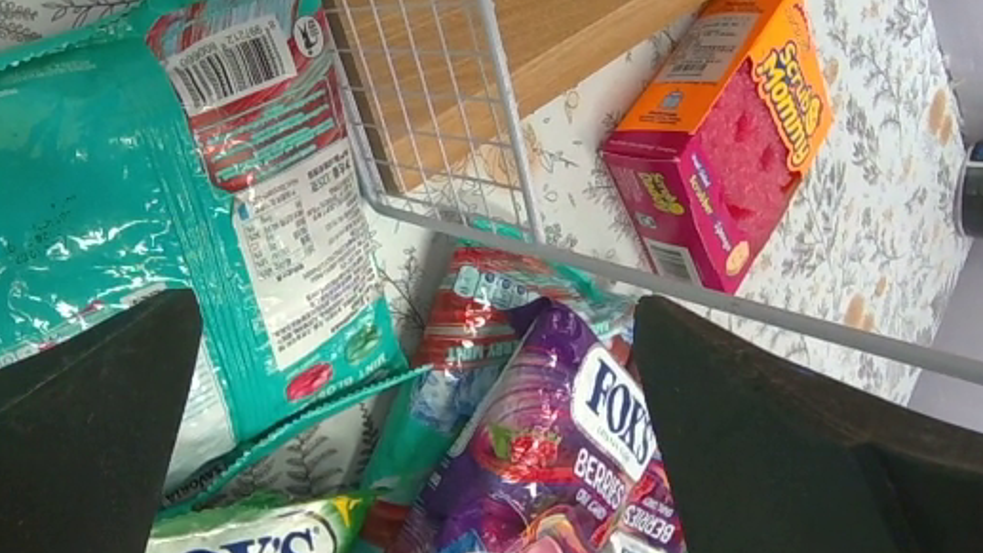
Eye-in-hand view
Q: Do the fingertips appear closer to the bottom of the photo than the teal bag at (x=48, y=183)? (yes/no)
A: Yes
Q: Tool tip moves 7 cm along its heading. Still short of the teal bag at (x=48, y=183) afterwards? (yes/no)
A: No
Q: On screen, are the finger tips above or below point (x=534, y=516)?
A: Above
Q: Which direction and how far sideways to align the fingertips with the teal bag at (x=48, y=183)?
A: 8.8 cm left
